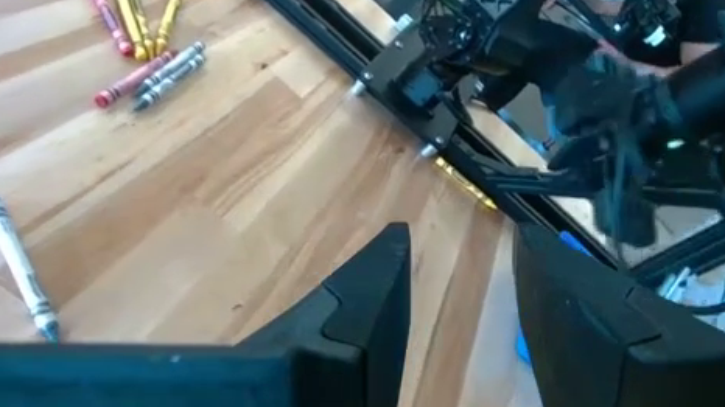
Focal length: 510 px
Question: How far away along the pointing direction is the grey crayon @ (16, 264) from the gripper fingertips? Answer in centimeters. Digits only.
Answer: 13.4

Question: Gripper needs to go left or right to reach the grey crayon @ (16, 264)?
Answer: left

